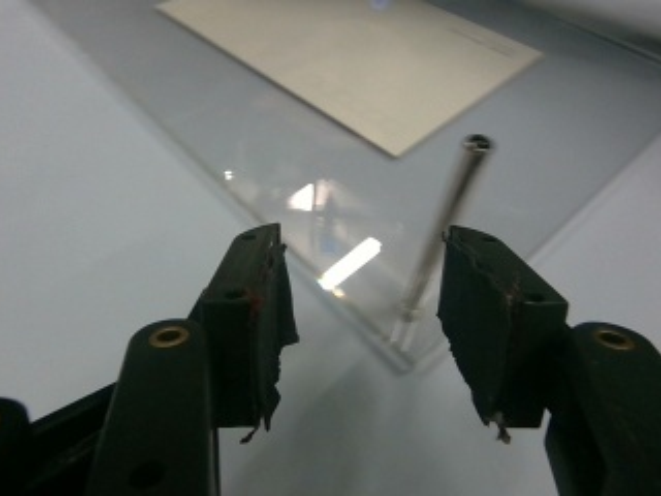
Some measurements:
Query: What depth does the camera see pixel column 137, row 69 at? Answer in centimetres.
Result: Seen from the camera, pixel column 137, row 69 lies at a depth of 23.1 cm.
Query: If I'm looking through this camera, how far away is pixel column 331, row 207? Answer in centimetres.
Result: Measured from the camera, pixel column 331, row 207 is 17.9 cm away.
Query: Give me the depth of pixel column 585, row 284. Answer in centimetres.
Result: The camera is separated from pixel column 585, row 284 by 16.3 cm.
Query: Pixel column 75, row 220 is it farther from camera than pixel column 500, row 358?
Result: Yes.
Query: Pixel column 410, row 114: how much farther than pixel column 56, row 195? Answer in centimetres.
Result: With pixel column 56, row 195 set to zero depth, pixel column 410, row 114 sits at 4.7 cm.
